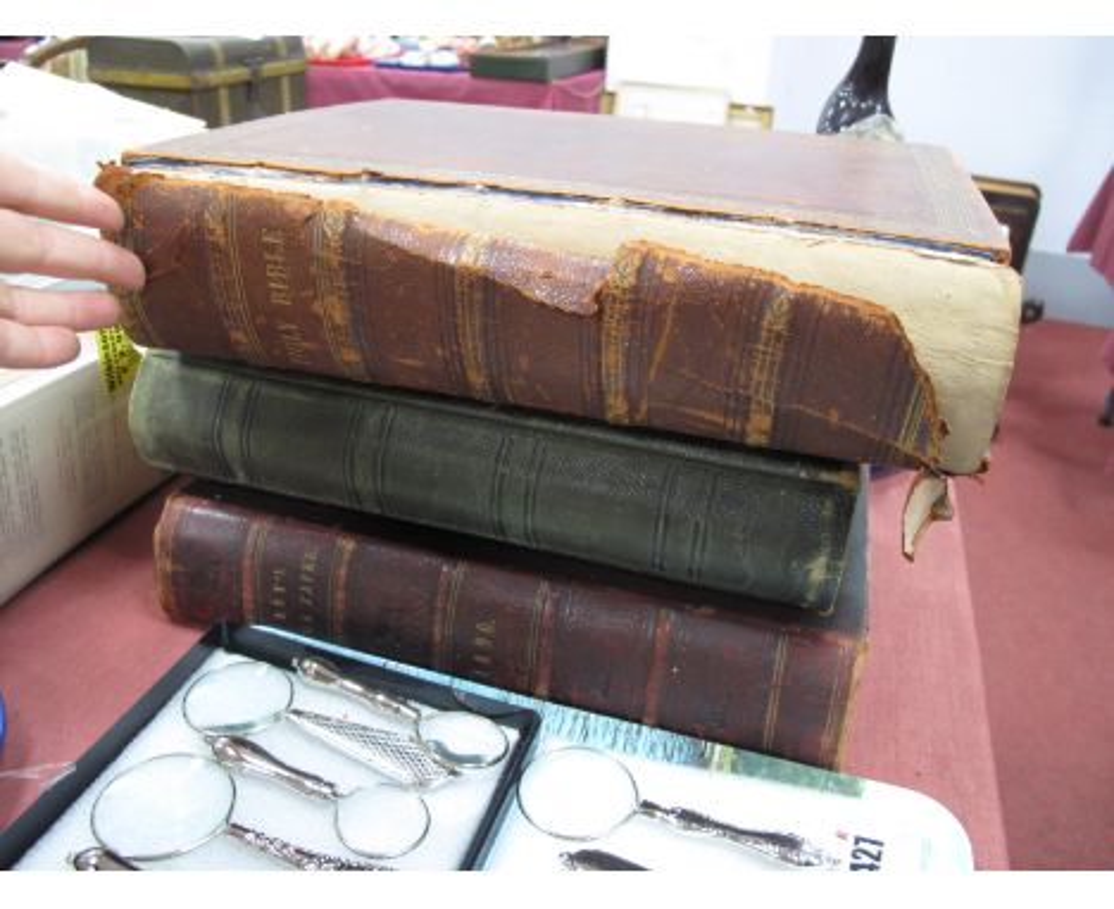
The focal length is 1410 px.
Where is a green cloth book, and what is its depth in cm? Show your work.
Pixel: (510, 472)
Edge pixels: (132, 400), (846, 543)
Apparent size = √((846 − 132)² + (543 − 400)²) = 728 px
Real size ≈ 27.4 cm
Depth = focal length × real size / apparent size = 1410 × 27.4 / 728 = 53.1 cm
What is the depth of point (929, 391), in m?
0.453
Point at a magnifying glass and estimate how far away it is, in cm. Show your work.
Pixel: (617, 800)
Edge pixels: (520, 781), (836, 860)
Apparent size = √((836 − 520)² + (860 − 781)²) = 326 px
Real size ≈ 11.7 cm
Depth = focal length × real size / apparent size = 1410 × 11.7 / 326 = 50.6 cm
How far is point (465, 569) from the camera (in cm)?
55.2
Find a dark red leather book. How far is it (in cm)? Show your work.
Pixel: (522, 619)
Edge pixels: (155, 538), (850, 686)
Apparent size = √((850 − 155)² + (686 − 538)²) = 711 px
Real size ≈ 27.7 cm
Depth = focal length × real size / apparent size = 1410 × 27.7 / 711 = 54.9 cm
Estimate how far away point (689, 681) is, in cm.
53.2
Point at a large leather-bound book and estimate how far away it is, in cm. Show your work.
Pixel: (591, 272)
Edge pixels: (98, 179), (1012, 322)
Apparent size = √((1012 − 98)² + (322 − 179)²) = 925 px
Real size ≈ 32.1 cm
Depth = focal length × real size / apparent size = 1410 × 32.1 / 925 = 48.9 cm
